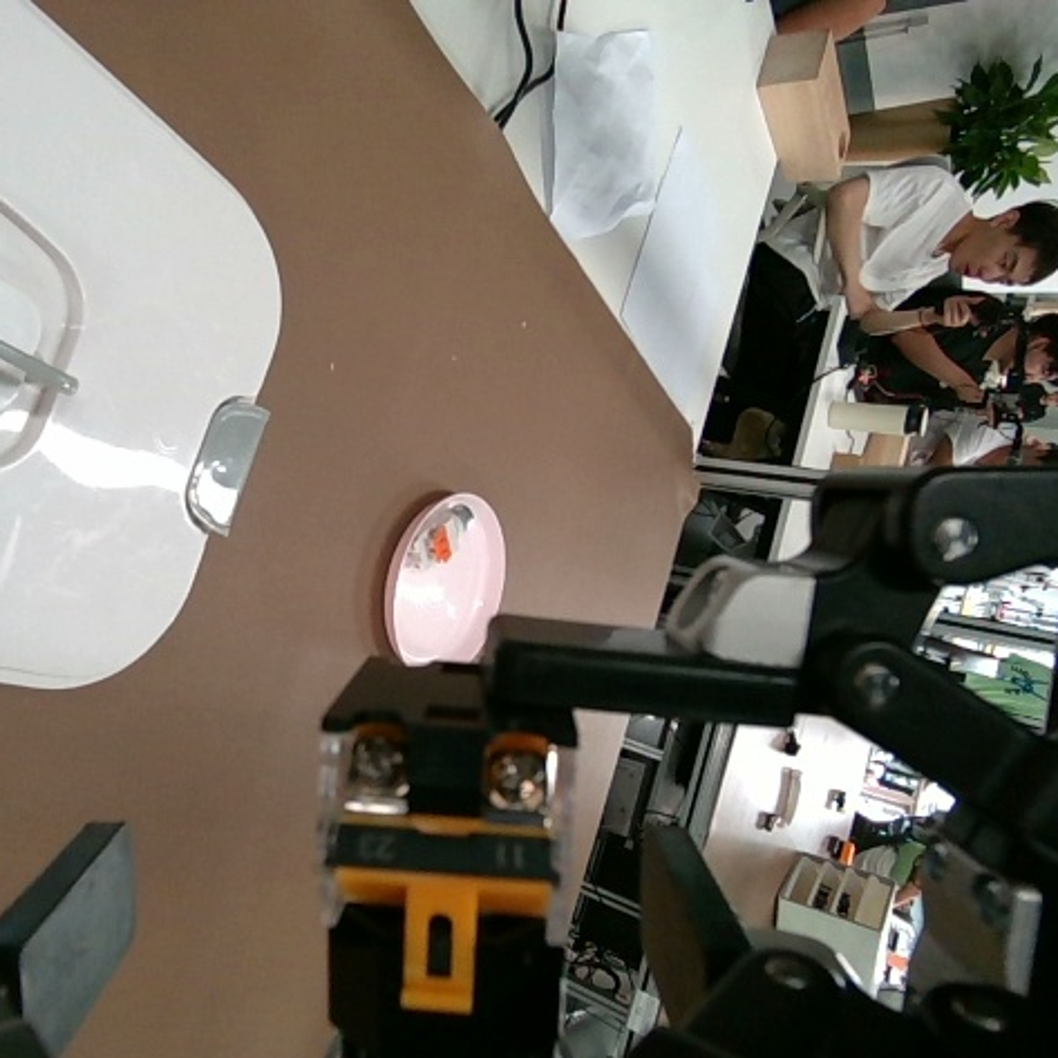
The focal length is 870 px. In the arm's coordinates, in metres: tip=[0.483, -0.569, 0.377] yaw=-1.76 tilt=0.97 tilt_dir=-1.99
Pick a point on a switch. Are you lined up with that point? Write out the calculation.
Switch: pixel (435, 884)
Spot straight below the gripper: (386, 873)
Gap right in the image ≈ -0.006 m (measured parallel to the ground, though from here the point appears right of the landing spot)
Gap up in the image ≈ 0.008 m
Image right, in the arm's axes = (cos(yaw), sin(yaw)) = (cos(-1.76), sin(-1.76)) = (-0.188, -0.982)
Image up, in the arm's axes = (-sin(yaw), cos(yaw)) = (0.982, -0.188)
Move = gap right · image right + gap up · image up = -0.006 · (-0.188, -0.982) + 0.008 · (0.982, -0.188) = (0.009, 0.004) m
Goal = tip + move = (0.483, -0.569) + (0.009, 0.004) = (0.492, -0.565) m
Length of the move = √(0.009² + 0.004²) = 0.010 m
Lined up (within 0.02 m)? 0.010 < 0.02, so yes
